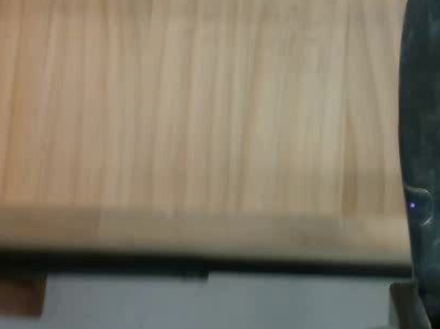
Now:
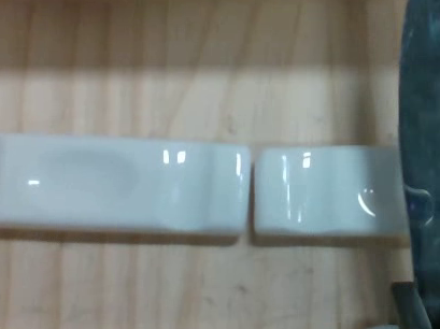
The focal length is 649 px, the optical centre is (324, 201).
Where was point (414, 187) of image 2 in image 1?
moved
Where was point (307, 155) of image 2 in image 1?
out of view
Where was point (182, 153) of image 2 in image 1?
out of view
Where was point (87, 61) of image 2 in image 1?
out of view
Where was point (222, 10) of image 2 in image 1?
out of view
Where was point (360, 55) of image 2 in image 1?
out of view
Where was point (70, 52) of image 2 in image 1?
out of view
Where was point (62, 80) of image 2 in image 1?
out of view
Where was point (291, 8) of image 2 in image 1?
out of view
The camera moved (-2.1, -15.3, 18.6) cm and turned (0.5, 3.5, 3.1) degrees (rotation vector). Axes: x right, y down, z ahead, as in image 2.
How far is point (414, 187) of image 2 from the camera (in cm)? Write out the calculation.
Match in image 1: it moved, so can't triangulate
Depth by eye ≈ 18.3 cm
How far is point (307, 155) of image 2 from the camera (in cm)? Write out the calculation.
Match in image 1: out of view, so can't triangulate
Depth by eye ≈ 23.6 cm
